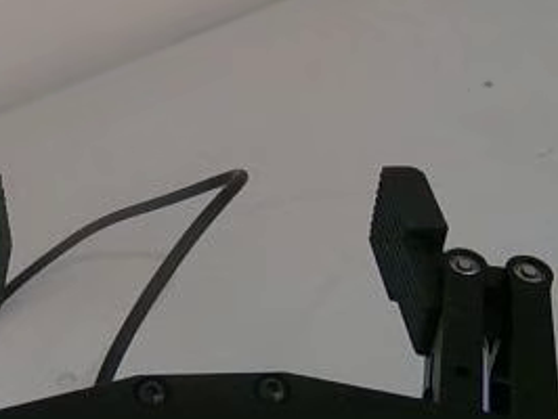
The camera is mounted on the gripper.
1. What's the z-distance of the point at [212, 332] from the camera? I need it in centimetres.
36.0 cm
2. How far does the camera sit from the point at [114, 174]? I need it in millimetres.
446 mm
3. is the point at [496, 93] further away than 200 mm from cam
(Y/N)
Y
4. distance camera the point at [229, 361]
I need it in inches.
13.7 in
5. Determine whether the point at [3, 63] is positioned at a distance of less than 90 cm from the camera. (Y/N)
Y
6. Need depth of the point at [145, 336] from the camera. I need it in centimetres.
36.2 cm
